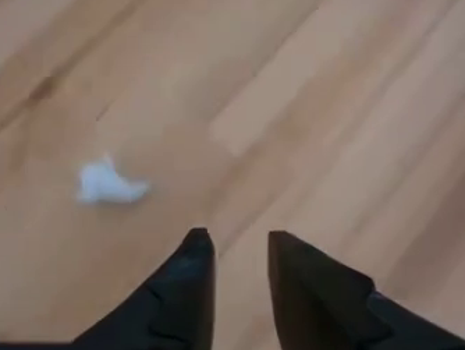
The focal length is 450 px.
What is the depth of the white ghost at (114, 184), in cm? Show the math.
Real span ≈ 1.8 cm
Edges: (114, 163), (114, 202)
Apparent span = 202 - 163 = 39 px
Depth = focal length × real span / apparent span = 450 × 1.8 / 39 = 20.8 cm
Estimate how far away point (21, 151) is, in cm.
20.4
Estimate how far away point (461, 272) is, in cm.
22.5
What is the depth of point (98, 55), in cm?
21.7
